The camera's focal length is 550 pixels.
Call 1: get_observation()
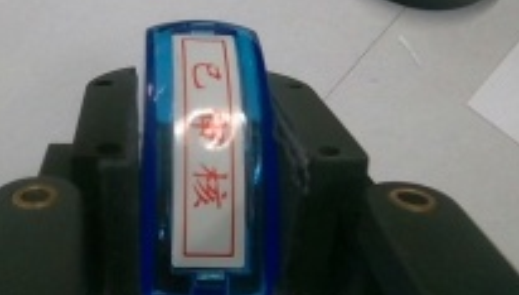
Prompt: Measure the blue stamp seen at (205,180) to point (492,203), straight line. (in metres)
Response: 0.116

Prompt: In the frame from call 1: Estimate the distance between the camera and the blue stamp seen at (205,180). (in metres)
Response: 0.095

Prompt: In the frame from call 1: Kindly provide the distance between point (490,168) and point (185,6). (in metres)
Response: 0.110

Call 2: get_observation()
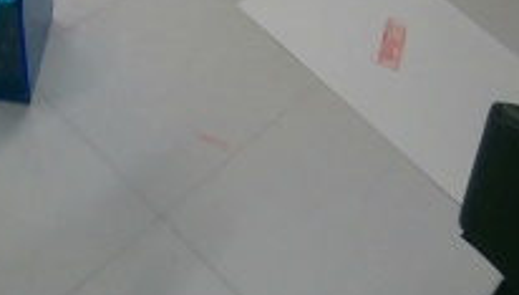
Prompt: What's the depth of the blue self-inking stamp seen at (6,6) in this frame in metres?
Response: 0.165

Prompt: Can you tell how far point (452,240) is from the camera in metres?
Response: 0.237

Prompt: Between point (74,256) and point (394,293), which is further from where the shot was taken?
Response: point (394,293)

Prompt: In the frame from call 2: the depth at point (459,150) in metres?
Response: 0.266

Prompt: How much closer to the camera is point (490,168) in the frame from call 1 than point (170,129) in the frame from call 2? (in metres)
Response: 0.035

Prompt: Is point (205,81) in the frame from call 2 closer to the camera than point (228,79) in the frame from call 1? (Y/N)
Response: N.

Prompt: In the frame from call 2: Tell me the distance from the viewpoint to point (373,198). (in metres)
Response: 0.236

